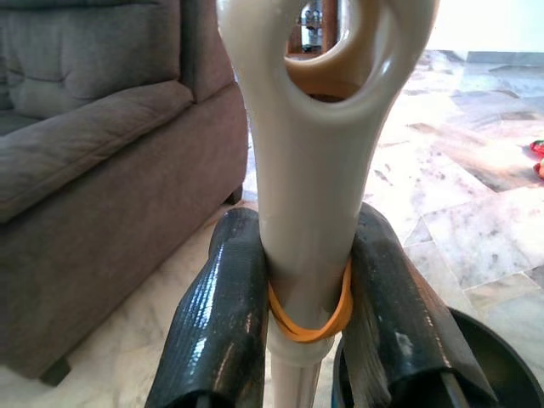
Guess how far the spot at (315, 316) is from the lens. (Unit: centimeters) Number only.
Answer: 8.2
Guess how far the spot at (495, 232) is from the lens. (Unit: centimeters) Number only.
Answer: 108.7
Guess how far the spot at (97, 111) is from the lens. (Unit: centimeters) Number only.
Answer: 78.9
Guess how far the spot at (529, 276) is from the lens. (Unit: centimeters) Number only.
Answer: 94.7
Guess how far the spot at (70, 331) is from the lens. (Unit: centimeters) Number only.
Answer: 80.2
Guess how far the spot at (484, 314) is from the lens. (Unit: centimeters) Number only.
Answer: 87.5
